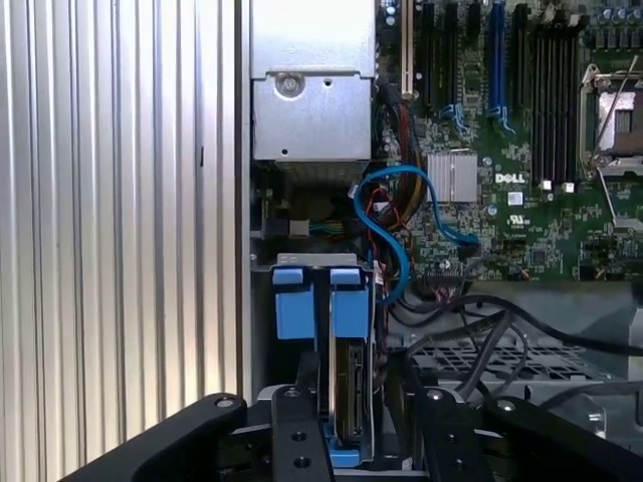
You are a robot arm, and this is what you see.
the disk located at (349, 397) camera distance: 23 cm
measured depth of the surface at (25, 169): 36 cm
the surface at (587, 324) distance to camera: 37 cm
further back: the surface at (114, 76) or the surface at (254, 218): the surface at (114, 76)
